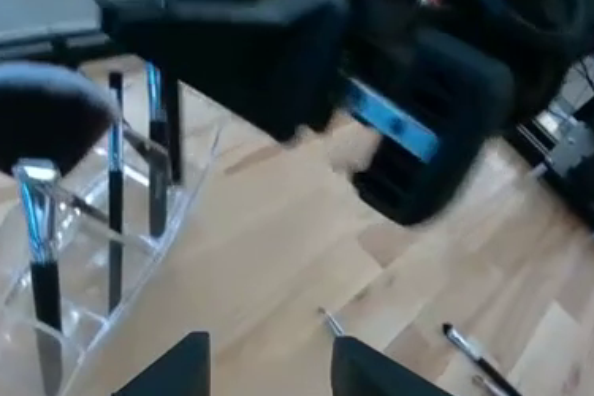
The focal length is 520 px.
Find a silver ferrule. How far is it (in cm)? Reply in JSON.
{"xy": [35, 173], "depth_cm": 21.3}
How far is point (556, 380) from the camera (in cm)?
44.4
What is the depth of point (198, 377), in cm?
8.4
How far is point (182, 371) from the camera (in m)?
0.084
